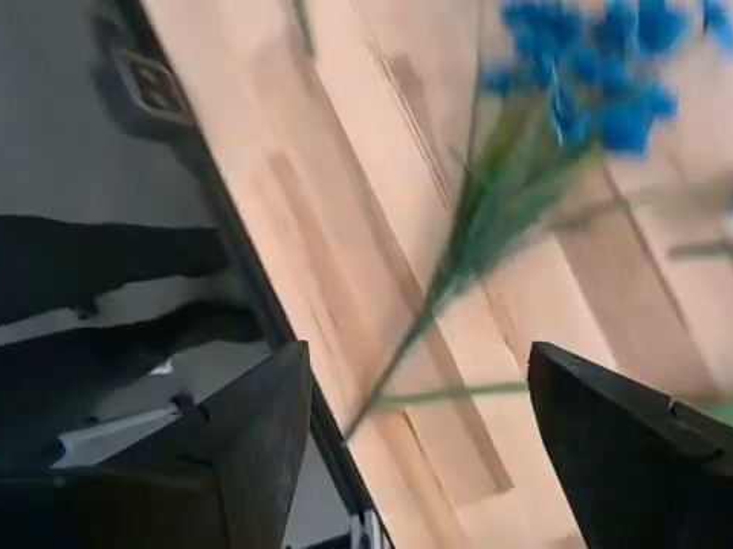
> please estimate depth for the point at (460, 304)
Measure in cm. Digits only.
31.0
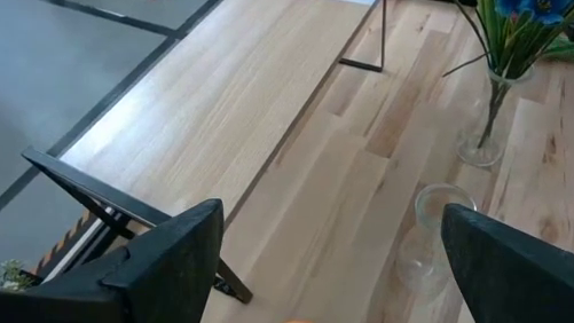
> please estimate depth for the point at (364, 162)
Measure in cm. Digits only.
49.5
